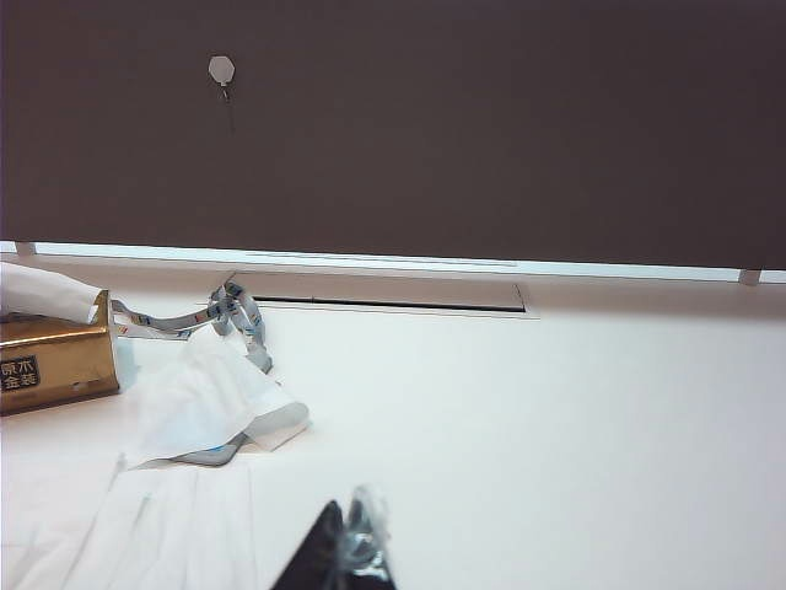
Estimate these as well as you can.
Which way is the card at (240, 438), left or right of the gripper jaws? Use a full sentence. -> From the hand's current position, the card at (240, 438) is to the left.
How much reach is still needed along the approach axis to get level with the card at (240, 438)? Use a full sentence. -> Counting only the direction the gripper points, the card at (240, 438) is ahead of the jaw tips by 9.0 inches.
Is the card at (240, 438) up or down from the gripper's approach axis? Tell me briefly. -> Move down.
